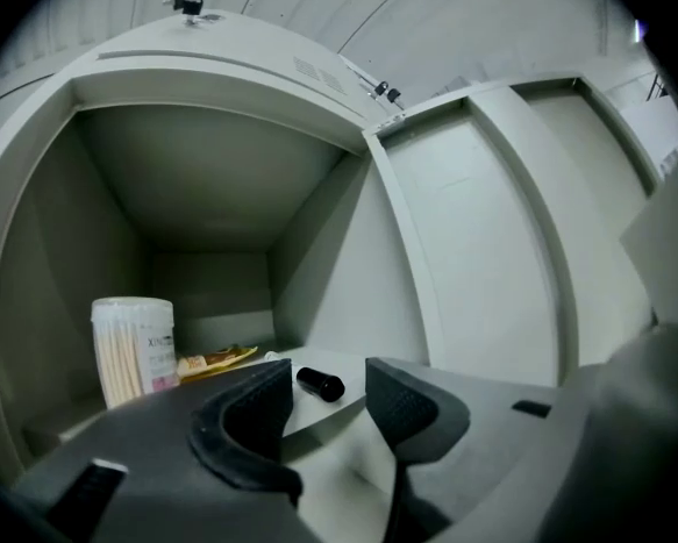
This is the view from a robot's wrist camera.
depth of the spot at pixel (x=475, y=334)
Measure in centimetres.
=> 10.0 cm.
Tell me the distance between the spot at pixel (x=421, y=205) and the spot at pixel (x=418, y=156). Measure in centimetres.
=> 4.7 cm.
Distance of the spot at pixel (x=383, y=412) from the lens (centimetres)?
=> 7.5 cm.
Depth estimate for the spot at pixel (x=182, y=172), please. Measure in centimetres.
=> 14.3 cm.
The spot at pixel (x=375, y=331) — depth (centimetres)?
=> 16.5 cm.
